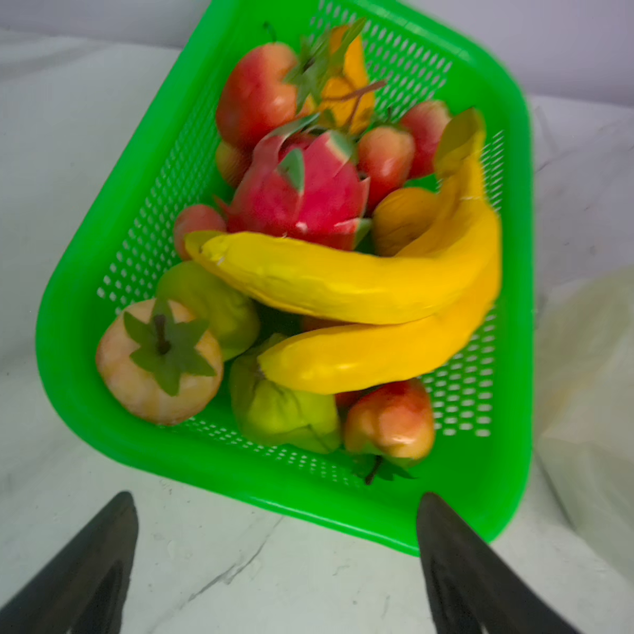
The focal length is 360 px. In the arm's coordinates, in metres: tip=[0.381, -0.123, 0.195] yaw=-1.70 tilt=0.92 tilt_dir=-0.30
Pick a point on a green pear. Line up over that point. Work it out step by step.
Green pear: at (277, 408)
Going straight down, the gripper lands at: (240, 508)
Error right in the image ≈ 0.023 m
Error up in the image ≈ 0.046 m
Image right, in the arm's axes = (cos(yaw), sin(yaw)) = (cos(-1.70), sin(-1.70)) = (-0.129, -0.992)
Image up, in the arm's axes = (-sin(yaw), cos(yaw)) = (0.992, -0.129)
Move = error right × image right + error up × image up = 0.023 × (-0.129, -0.992) + 0.046 × (0.992, -0.129) = (0.043, -0.029) m
Goal = tip + move = (0.381, -0.123) + (0.043, -0.029) = (0.424, -0.152) m
Distance to move = √(0.043² + (-0.029)²) = 0.052 m
Lined up already (within 0.02 m)? 0.052 ≥ 0.02, so no
